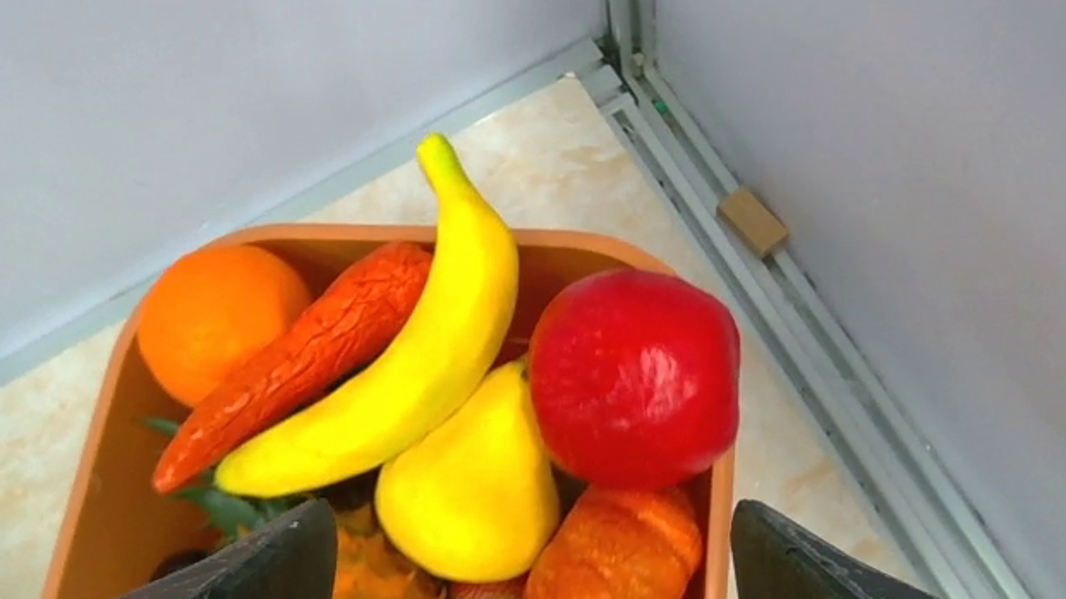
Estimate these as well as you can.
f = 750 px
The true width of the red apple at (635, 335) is 0.069 m.
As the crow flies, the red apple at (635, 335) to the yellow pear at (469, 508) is 0.094 m.
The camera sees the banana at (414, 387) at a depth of 0.275 m.
